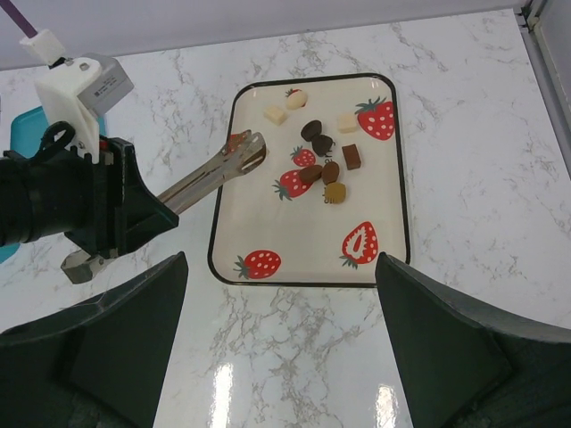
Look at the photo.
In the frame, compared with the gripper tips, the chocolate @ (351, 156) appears higher.
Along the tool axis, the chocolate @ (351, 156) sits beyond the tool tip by 30.9 cm.
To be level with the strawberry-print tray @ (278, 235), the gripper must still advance 21.2 cm.
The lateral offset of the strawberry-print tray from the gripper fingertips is 0.4 cm to the left.
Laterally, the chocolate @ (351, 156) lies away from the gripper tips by 10.2 cm to the right.
